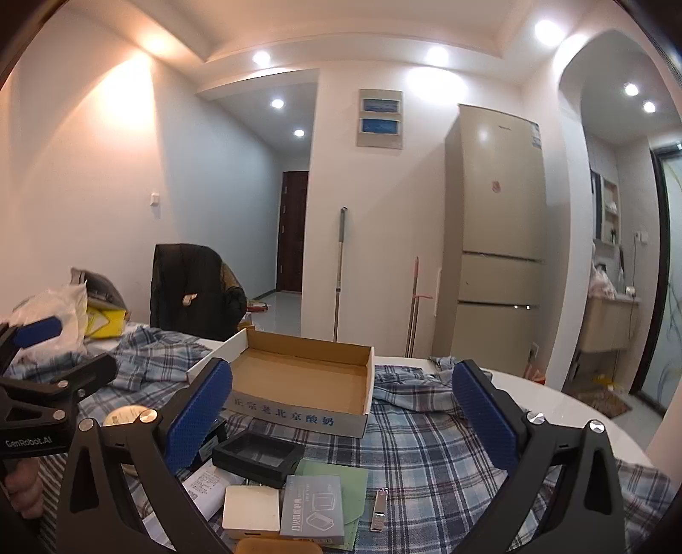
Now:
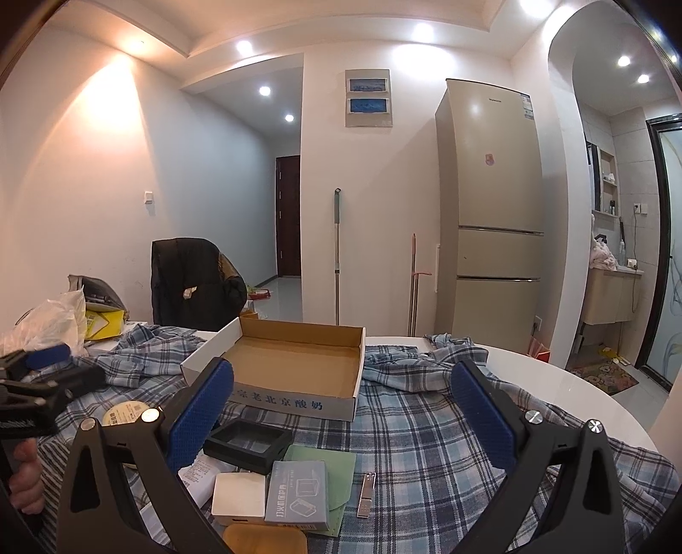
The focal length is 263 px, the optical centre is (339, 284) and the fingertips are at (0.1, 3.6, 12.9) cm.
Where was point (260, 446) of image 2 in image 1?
[270, 459]
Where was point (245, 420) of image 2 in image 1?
[253, 432]
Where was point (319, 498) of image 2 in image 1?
[336, 513]
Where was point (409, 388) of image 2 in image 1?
[417, 407]
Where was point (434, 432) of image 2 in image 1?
[442, 450]
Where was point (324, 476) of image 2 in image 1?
[340, 491]
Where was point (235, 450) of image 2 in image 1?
[246, 462]
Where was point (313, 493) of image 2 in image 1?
[330, 507]
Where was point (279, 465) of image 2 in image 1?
[293, 480]
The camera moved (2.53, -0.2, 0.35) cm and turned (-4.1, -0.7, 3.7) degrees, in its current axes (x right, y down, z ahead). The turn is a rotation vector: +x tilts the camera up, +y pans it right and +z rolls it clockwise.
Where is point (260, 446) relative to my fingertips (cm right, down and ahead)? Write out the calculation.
Same point in image 1: (270, 459)
Lens distortion: too large to triangulate
Depth by eye ~ 23.0 cm
Right of the camera ~ -8.4 cm
Down from the camera ~ 17.1 cm
Offset = (right, down, depth) - fingertips = (-8.4, 17.1, 23.0) - (0.1, 3.6, 12.9) = (-8.5, 13.5, 10.1) cm
Between the fingers? no
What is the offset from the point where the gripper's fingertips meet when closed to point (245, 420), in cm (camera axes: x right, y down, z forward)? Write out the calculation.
Same point in image 1: (253, 432)
Lens distortion: too large to triangulate
Depth by eye ~ 24.8 cm
Right of the camera ~ -10.4 cm
Down from the camera ~ 15.0 cm
Offset = (right, down, depth) - fingertips = (-10.4, 15.0, 24.8) - (0.1, 3.6, 12.9) = (-10.5, 11.4, 11.9) cm
Between the fingers? no
